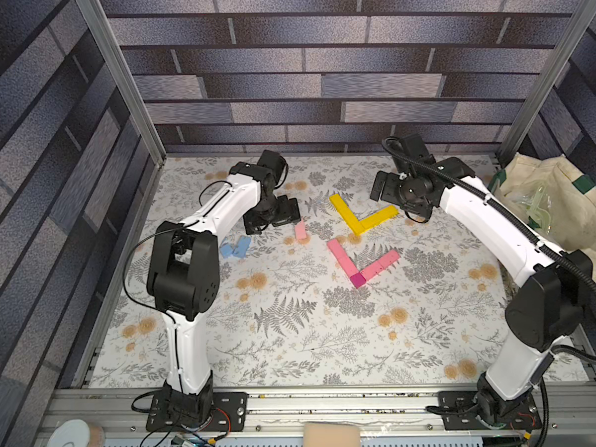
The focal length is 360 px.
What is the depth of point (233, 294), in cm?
92.7
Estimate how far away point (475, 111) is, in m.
1.146
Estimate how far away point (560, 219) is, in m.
0.951
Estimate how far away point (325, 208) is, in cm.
110.2
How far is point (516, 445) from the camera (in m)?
0.720
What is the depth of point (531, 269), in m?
0.476
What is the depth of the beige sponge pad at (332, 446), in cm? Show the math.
Endpoints: (301, 446), (362, 446)
Actual size ≈ 12.1 cm
Size in the image = 362 − 301 = 61 px
Depth = focal length × actual size / size in the image = 360 × 12.1 / 61 = 71.4 cm
